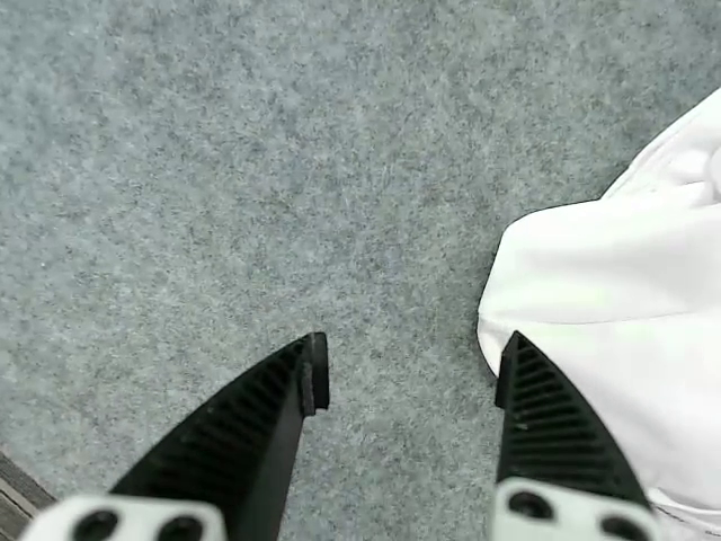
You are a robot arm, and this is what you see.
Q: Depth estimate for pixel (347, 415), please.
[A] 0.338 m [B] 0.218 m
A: B
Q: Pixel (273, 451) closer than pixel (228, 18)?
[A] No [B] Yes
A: B
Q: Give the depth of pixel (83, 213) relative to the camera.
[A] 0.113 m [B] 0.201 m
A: B
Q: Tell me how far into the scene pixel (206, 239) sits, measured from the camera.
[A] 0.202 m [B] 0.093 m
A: A
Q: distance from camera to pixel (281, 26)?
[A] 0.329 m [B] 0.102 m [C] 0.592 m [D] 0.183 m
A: D
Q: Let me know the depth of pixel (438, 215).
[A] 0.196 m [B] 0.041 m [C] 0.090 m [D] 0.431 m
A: A
